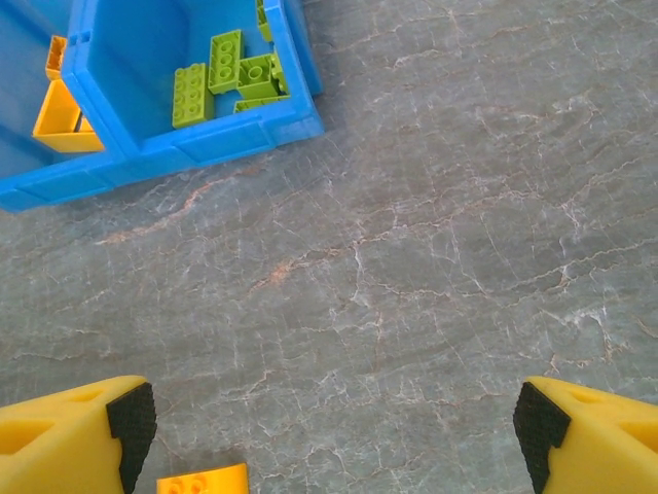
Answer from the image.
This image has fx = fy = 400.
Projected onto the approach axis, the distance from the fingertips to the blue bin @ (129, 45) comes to 11 inches.
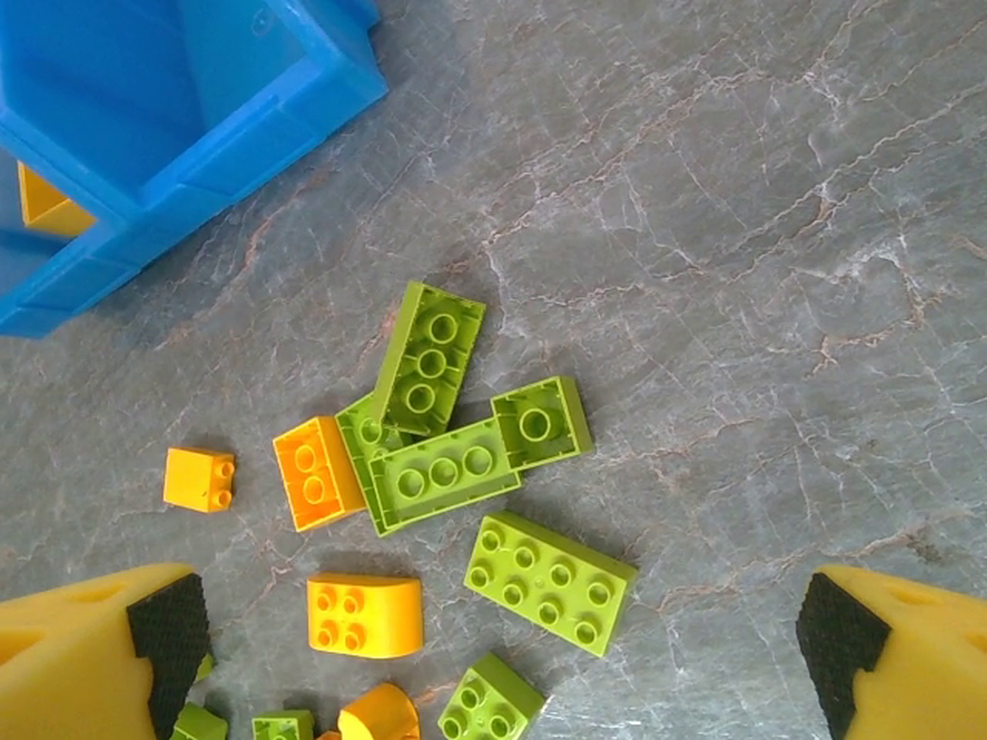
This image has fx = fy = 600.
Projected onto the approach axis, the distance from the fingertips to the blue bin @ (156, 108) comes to 12 inches.
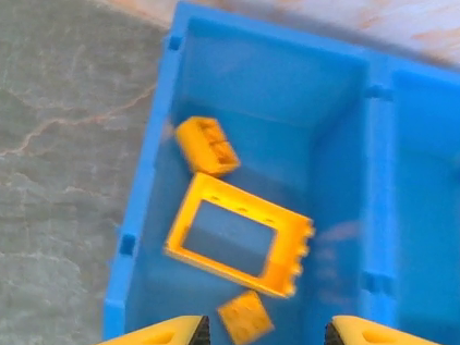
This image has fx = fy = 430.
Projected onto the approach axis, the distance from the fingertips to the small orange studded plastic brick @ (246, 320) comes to 7 inches.
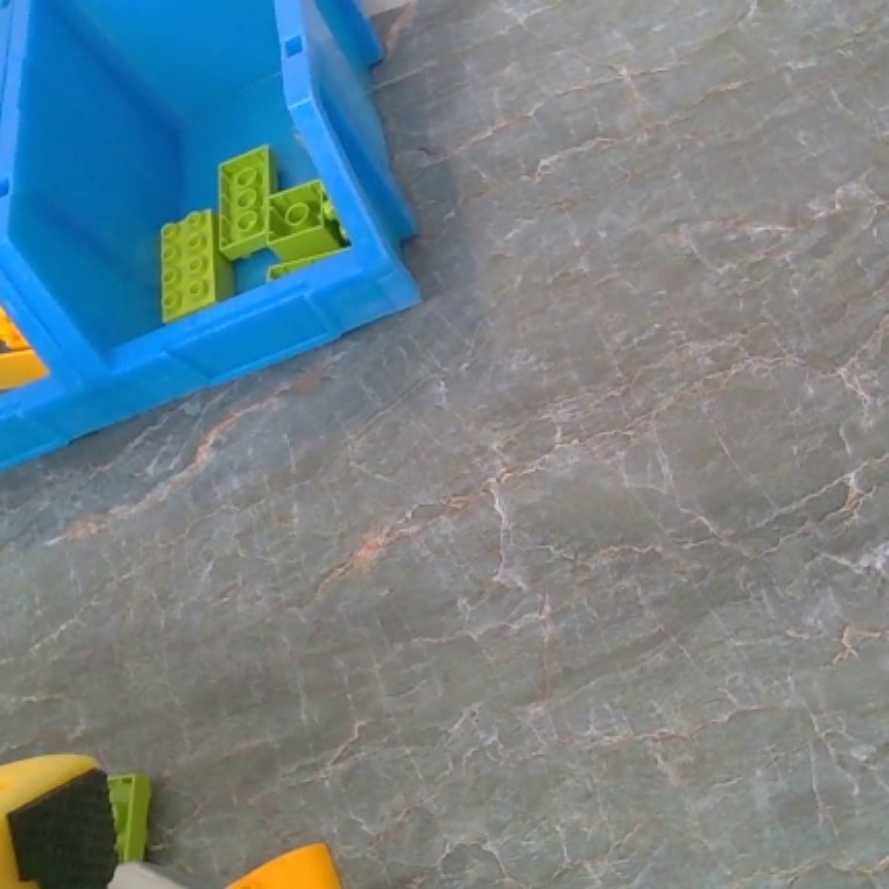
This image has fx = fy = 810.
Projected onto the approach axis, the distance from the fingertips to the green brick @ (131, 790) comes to 7 inches.
